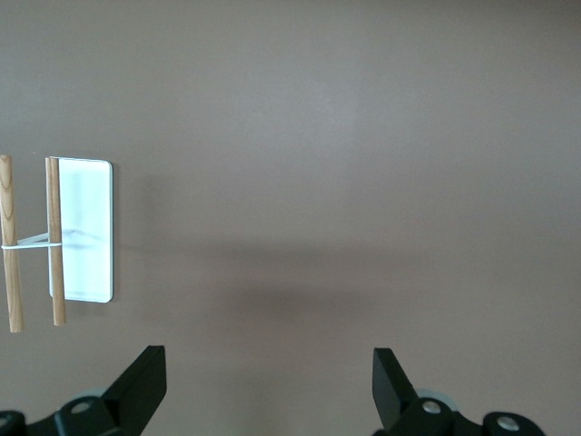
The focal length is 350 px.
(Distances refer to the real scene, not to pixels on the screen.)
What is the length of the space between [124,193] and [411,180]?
0.465 m

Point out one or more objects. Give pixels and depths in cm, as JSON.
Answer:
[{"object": "rack", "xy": [86, 227], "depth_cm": 58.3}]

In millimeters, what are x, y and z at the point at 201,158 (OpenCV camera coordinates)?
(-146, -102, 563)

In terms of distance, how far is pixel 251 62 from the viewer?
53.8 centimetres

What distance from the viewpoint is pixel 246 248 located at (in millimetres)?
583

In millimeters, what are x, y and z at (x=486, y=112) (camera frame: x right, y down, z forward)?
(296, -168, 535)

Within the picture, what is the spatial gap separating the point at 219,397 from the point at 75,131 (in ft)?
1.688

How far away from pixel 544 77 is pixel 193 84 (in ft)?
1.748

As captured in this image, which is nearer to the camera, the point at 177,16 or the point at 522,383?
the point at 177,16

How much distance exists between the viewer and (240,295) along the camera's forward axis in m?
0.596

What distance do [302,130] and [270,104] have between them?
0.209 ft

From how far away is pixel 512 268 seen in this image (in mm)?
571

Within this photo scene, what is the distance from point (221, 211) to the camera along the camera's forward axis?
575mm

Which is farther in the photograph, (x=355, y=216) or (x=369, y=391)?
(x=369, y=391)

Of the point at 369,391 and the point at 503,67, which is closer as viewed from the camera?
the point at 503,67

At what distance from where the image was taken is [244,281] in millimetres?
592

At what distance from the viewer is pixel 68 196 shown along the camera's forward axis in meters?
0.577

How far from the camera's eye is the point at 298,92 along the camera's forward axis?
54.1cm
